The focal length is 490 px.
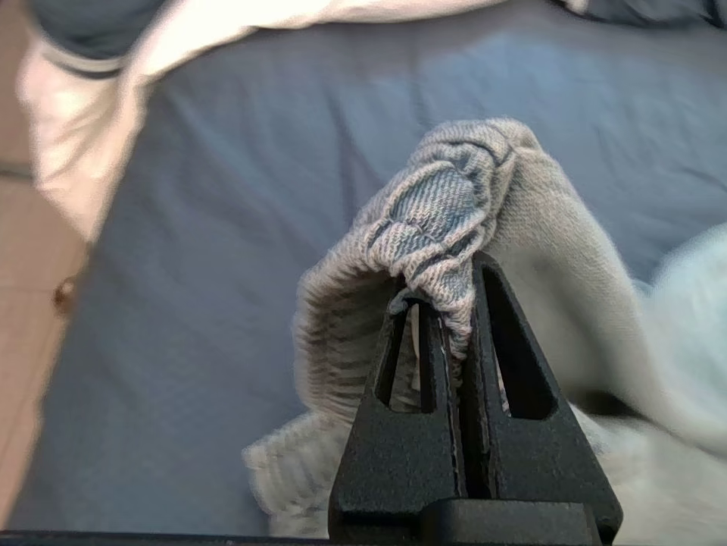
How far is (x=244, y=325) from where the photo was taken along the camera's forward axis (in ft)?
1.048

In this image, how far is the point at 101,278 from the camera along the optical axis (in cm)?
32.7

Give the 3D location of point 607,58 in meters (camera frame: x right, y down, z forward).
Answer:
(0.253, -0.222, 0.492)

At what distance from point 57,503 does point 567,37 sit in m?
0.565

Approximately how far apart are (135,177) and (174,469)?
205mm

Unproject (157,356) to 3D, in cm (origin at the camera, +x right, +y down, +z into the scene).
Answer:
(-12.3, 5.0, 30.5)

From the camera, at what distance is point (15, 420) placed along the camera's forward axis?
3.084 feet

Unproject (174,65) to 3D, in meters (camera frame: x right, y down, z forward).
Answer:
(-0.150, -0.166, 0.409)

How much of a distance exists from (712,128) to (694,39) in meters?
0.133

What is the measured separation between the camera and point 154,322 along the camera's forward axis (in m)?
0.314

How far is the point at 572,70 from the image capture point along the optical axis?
0.474 meters

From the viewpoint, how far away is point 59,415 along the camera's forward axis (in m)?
0.288

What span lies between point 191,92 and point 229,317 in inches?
7.55

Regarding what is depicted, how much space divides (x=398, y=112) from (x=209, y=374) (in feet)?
0.841

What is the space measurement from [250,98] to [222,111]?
25mm

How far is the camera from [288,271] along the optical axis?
34.2 cm

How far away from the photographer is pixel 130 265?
0.332 meters

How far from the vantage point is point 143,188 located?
1.182ft

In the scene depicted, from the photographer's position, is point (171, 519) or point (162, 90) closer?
point (171, 519)

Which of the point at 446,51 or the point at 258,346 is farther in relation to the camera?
the point at 446,51
